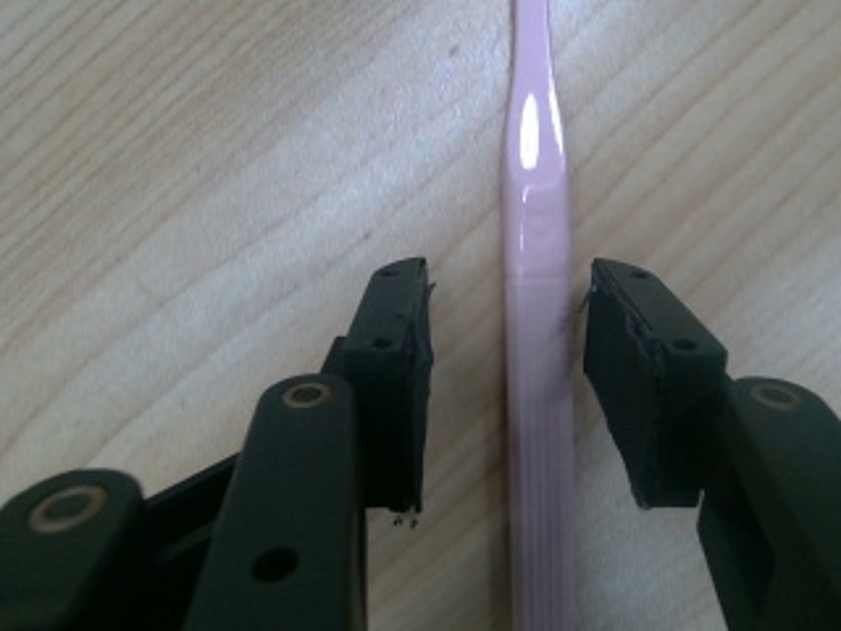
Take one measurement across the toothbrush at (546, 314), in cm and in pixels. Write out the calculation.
True span ≈ 1.3 cm
Opposite edges: (508, 316), (571, 314)
Span in pixels = √((571 - 508)² + (316 - 314)²) = 63 px
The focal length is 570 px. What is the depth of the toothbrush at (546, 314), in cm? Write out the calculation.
Depth = focal length · true span / span in pixels = 570 · 1.3 / 63 = 11.8 cm
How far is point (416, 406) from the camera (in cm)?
8.4
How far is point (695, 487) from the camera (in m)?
0.079
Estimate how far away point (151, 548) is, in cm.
6.1
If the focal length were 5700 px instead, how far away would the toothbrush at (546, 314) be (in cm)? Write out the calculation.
Depth = focal length · true span / span in pixels = 5700 · 1.3 / 63 = 117.6 cm
